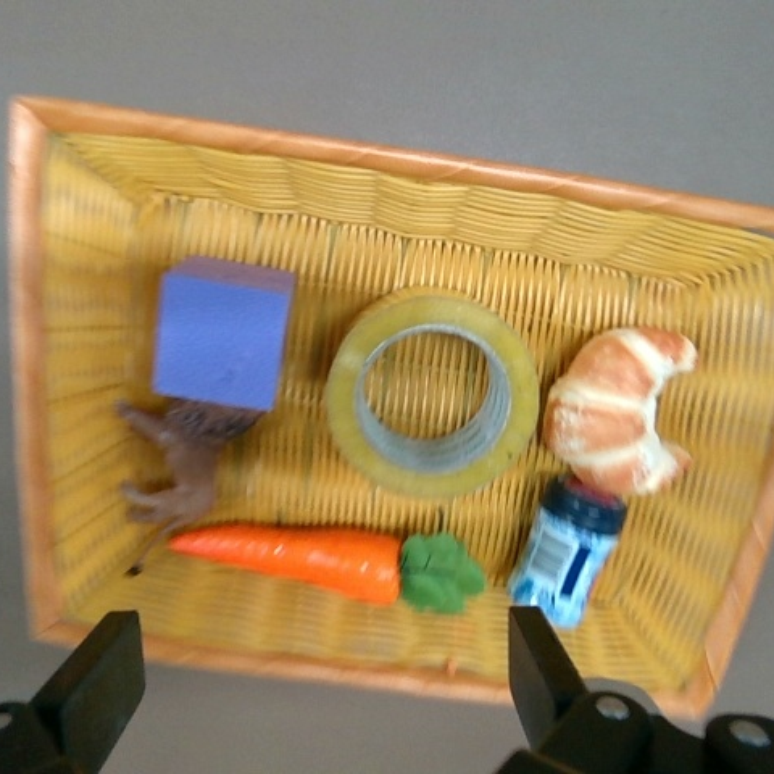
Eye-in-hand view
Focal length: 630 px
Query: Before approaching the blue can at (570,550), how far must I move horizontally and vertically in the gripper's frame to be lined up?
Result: Right by 12.6 centimeters, down by 5.2 centimeters
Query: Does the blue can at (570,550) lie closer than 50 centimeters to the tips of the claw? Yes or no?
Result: Yes
